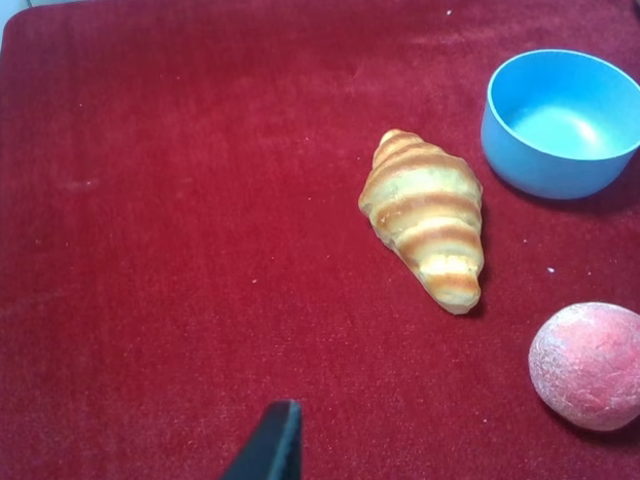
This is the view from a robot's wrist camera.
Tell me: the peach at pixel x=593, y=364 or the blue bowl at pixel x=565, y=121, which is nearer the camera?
The peach.
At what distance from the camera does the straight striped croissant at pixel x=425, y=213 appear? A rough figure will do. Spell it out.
Thirty-eight centimetres.
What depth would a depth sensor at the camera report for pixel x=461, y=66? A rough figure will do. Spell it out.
Fifty-five centimetres.
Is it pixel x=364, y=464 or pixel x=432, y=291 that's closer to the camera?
Pixel x=364, y=464.
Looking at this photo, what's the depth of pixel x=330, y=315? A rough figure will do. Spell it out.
Thirty-nine centimetres.
